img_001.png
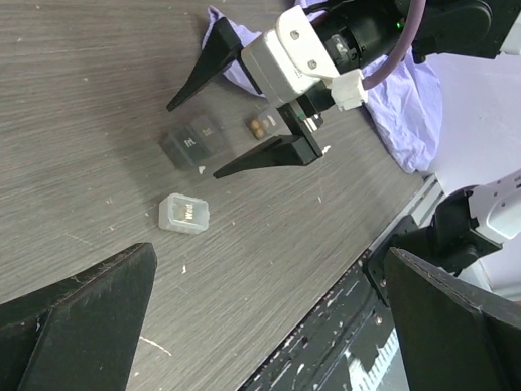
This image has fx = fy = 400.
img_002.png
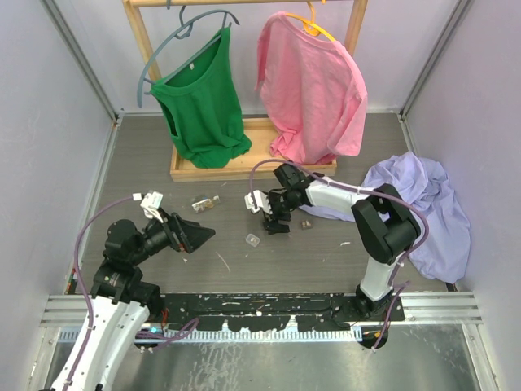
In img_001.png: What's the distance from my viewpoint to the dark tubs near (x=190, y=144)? 14.8 inches
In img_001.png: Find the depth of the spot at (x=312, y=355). 16.2 inches
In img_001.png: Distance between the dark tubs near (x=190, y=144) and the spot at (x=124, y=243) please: 4.4 inches
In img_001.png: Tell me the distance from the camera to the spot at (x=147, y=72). 15.9 inches
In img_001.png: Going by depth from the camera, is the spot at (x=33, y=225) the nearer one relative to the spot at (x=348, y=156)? yes
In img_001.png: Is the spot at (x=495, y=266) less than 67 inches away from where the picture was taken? yes
